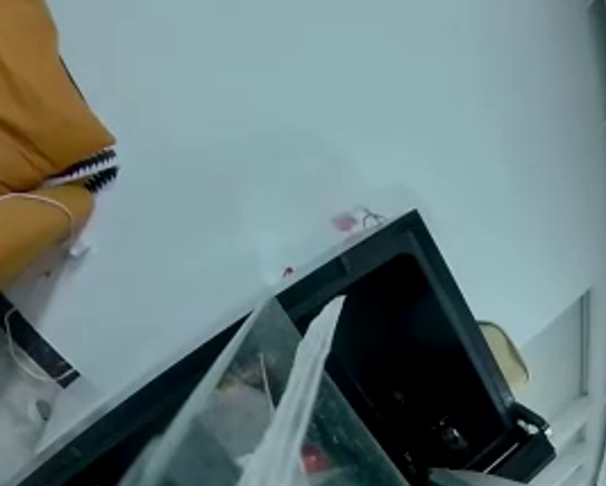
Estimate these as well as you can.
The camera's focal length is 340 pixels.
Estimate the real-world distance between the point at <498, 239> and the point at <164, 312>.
It's about 130 centimeters.

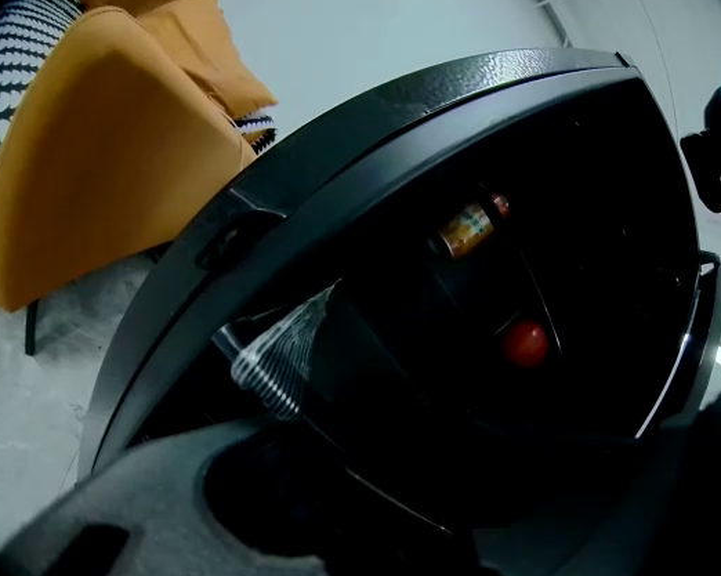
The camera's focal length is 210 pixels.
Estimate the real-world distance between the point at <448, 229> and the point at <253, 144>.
It's about 73 centimeters.

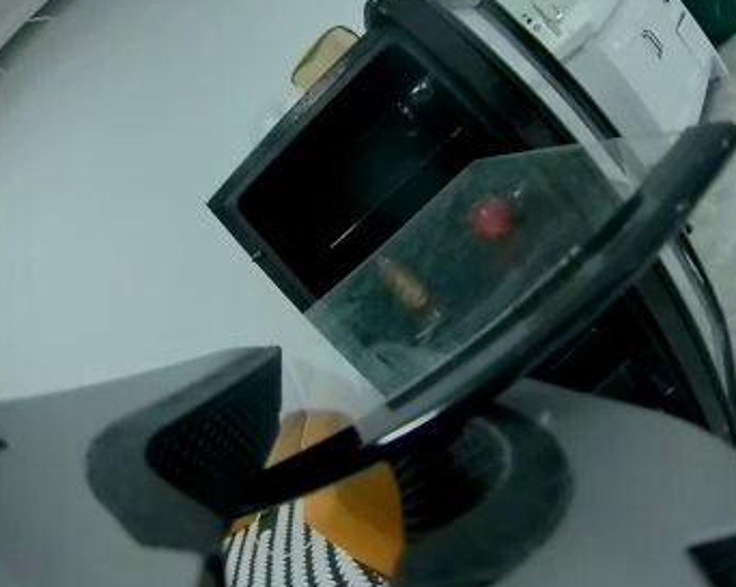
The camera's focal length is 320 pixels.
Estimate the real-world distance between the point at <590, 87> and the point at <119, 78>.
It's about 188 centimeters.

